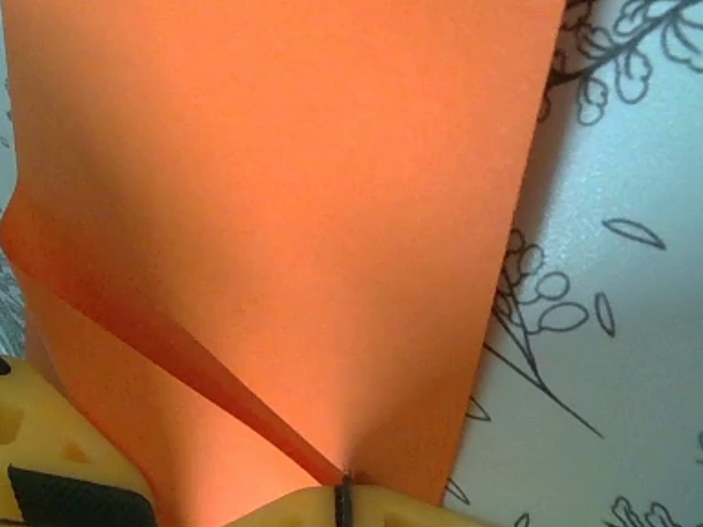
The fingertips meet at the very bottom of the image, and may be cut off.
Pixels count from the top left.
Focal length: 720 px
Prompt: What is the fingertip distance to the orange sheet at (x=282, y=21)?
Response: Distance from the fingertips to the orange sheet at (x=282, y=21): 6.3 cm.

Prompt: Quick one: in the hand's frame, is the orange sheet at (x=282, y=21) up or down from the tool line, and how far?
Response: The gripper should go 6.2 cm up.

